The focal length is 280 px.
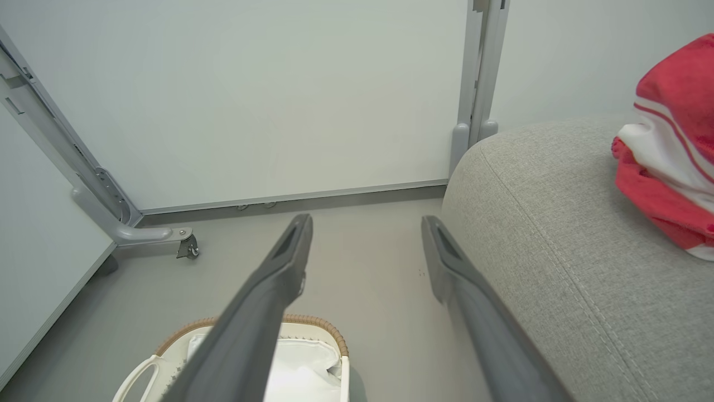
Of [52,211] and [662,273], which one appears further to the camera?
[52,211]

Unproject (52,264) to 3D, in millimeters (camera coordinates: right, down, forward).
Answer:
(-657, 140, 560)

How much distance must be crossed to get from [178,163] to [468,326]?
0.829 meters

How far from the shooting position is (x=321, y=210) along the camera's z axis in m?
0.834

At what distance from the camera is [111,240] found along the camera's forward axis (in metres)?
0.703

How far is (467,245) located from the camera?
357mm

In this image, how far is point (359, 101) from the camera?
0.624 metres

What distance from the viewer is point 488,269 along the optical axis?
11.87 inches

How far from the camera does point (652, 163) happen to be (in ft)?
0.648

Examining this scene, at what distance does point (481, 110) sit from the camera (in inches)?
25.23

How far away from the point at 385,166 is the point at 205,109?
1.488 feet

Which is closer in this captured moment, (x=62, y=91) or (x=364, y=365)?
(x=364, y=365)

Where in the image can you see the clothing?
[669, 151]

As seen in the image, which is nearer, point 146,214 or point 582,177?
point 582,177

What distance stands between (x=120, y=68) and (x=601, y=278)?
2.821 feet

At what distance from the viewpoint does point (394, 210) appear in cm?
79.0

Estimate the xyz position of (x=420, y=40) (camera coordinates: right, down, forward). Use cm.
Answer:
(13.0, -32.1, 55.0)

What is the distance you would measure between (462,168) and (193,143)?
0.636 metres

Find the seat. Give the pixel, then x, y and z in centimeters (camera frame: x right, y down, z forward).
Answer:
(558, 223), at (18.9, 2.2, 25.4)

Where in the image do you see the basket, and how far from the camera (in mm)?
(329, 329), 388 mm
